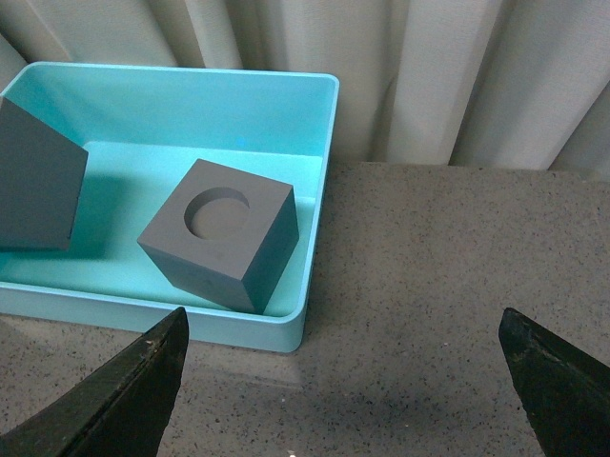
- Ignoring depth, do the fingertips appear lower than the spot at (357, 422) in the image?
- no
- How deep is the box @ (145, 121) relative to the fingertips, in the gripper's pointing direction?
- 0.348 meters
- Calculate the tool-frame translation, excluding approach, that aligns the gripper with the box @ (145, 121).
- left by 0.187 meters and down by 0.032 meters
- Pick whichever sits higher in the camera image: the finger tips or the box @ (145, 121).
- the box @ (145, 121)
